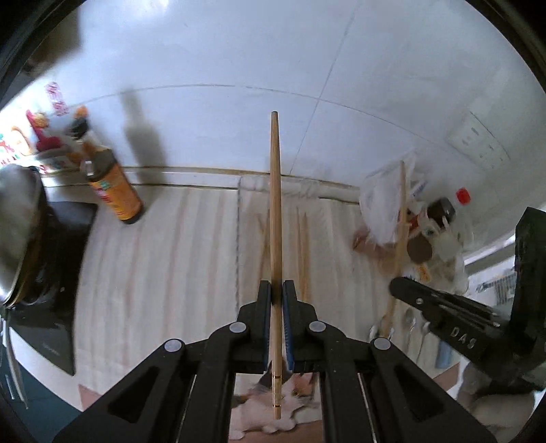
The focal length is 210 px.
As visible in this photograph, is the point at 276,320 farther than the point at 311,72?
No

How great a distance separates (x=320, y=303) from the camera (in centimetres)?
35.8

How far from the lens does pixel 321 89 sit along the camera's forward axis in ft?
0.73

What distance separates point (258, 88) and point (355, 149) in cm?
19.3

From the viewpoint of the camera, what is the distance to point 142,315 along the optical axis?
0.943ft

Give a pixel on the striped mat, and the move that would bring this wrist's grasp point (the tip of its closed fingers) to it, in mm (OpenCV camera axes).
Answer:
[191, 259], offset (-146, 16, 221)

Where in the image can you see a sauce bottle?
(113, 184)

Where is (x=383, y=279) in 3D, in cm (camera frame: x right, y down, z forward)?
(24.5, 10.5, 40.1)

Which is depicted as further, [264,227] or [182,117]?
[264,227]

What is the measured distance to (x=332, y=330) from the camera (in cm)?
7.6

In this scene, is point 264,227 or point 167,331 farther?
point 264,227

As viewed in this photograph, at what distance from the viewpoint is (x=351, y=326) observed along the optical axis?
1.133 ft

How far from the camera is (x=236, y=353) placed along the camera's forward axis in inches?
2.63

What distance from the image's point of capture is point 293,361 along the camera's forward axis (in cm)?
6.6

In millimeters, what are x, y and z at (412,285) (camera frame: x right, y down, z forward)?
(116, 45, 139)

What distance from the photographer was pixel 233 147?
0.33 metres

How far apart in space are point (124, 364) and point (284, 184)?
0.47 meters

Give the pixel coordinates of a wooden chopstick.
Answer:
(275, 204)

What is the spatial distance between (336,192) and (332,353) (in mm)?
414

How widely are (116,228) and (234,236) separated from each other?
0.841 feet
